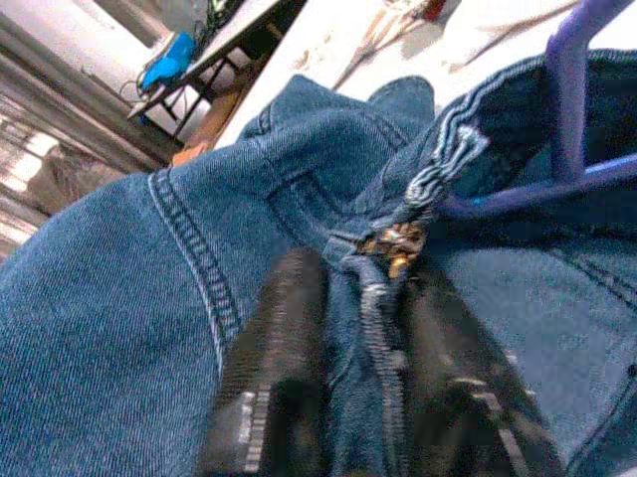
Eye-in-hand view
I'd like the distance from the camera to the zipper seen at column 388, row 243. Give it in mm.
Roughly 85 mm.
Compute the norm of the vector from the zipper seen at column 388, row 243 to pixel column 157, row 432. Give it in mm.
approx 68 mm
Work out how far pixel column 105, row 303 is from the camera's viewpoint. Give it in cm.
I'd say 10.7 cm.
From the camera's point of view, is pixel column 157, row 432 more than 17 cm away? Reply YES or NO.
NO
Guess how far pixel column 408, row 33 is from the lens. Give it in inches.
I'd estimate 14.6 in.
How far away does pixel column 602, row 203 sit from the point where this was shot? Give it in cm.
Its depth is about 9.4 cm.
